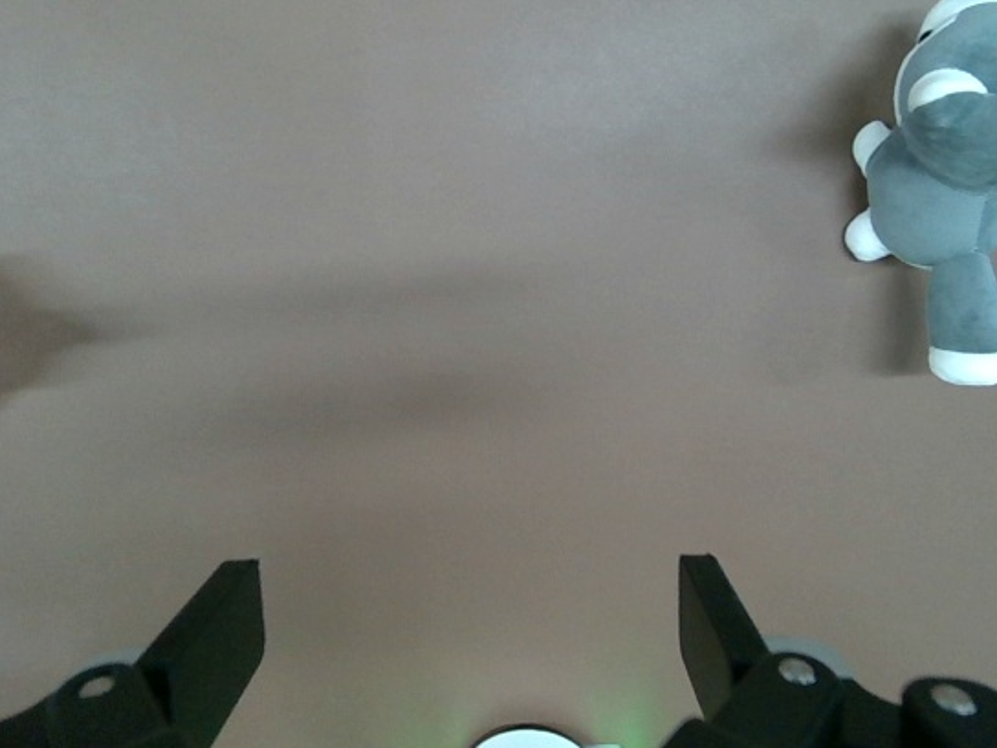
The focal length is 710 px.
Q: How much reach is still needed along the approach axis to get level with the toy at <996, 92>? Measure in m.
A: 0.274 metres
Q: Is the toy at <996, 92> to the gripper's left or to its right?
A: Right
